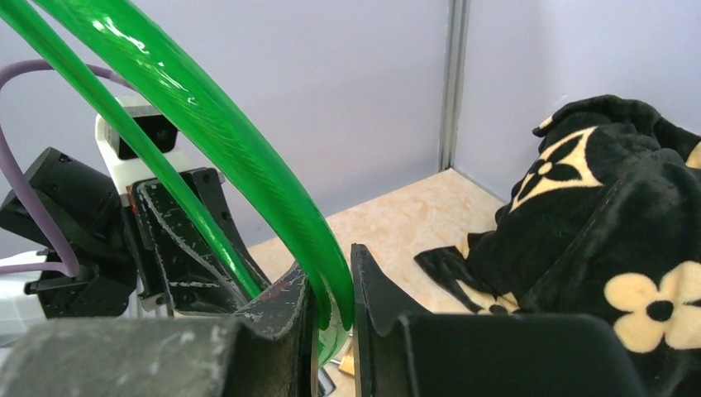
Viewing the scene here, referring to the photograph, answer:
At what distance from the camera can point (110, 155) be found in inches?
9.89

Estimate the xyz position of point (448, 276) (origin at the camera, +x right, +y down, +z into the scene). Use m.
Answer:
(0.172, 0.133, 0.630)

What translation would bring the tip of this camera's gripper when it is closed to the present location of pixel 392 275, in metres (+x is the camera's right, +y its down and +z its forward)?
(0.080, 0.117, 0.511)

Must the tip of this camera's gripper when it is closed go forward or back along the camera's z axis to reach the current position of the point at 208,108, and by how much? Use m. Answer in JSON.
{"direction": "back", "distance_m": 0.078}

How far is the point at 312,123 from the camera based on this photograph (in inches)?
28.79

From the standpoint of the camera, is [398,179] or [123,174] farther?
[398,179]

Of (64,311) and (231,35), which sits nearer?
(64,311)

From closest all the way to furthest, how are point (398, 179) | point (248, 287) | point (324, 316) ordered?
point (324, 316), point (248, 287), point (398, 179)

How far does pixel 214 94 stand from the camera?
0.07 meters

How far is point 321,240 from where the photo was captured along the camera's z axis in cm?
9.1

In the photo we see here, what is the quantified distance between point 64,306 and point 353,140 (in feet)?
1.98

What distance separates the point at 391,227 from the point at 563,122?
36.8 cm

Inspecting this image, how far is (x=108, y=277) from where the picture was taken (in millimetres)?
302

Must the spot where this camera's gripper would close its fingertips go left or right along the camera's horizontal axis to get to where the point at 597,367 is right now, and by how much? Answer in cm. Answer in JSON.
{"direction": "right", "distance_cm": 2.6}

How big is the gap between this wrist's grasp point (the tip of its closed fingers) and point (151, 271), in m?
0.18

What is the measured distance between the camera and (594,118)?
51.7 cm

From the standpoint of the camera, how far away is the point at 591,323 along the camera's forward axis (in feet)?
0.11

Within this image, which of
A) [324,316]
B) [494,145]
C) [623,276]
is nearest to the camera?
[324,316]

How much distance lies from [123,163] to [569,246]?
1.579 feet

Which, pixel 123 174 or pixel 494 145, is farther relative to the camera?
pixel 494 145

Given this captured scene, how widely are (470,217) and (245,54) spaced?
0.55m

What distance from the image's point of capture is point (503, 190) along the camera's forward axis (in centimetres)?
82.0

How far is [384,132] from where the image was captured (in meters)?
0.83

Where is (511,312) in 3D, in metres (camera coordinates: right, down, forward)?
(0.255, 0.176, 0.564)

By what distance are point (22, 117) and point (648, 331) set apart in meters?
0.84

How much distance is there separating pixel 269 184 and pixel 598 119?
0.59 metres

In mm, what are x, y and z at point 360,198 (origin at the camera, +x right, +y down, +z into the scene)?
(23, -7, 900)
